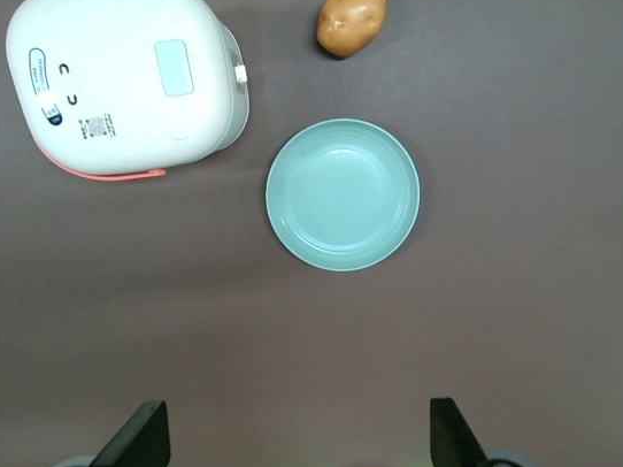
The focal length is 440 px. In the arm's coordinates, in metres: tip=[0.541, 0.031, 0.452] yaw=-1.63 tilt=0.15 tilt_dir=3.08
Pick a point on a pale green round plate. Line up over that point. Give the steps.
Pale green round plate: at (343, 194)
Going straight down, the gripper lands at: (325, 190)
Offset right in the picture ~ 0.023 m
Offset up in the picture ~ -0.007 m
Picture right, in the arm's axes = (cos(yaw), sin(yaw)) = (cos(-1.63), sin(-1.63)) = (-0.059, -0.998)
Picture up, in the arm's axes = (-sin(yaw), cos(yaw)) = (0.998, -0.059)
Move = offset right * picture right + offset up * picture up = 0.023 * (-0.059, -0.998) + (-0.007) * (0.998, -0.059) = (-0.008, -0.023) m
Target = tip + move = (0.541, 0.031) + (-0.008, -0.023) = (0.533, 0.008) m
Distance to move = sqrt((-0.008)**2 + (-0.023)**2) = 0.024 m
Lined up to begin with (within 0.02 m)? 0.024 >= 0.02, so no
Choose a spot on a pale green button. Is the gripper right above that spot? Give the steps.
Pale green button: at (171, 54)
Going straight down, the gripper lands at: (325, 190)
Offset right in the picture ~ -0.123 m
Offset up in the picture ~ 0.148 m
Picture right, in the arm's axes = (cos(yaw), sin(yaw)) = (cos(-1.63), sin(-1.63)) = (-0.059, -0.998)
Picture up, in the arm's axes = (-sin(yaw), cos(yaw)) = (0.998, -0.059)
Move = offset right * picture right + offset up * picture up = -0.123 * (-0.059, -0.998) + 0.148 * (0.998, -0.059) = (0.155, 0.114) m
Target = tip + move = (0.541, 0.031) + (0.155, 0.114) = (0.696, 0.145) m
Distance to move = sqrt(0.155**2 + 0.114**2) = 0.192 m
Lined up (within 0.02 m)? 0.192 >= 0.02, so no
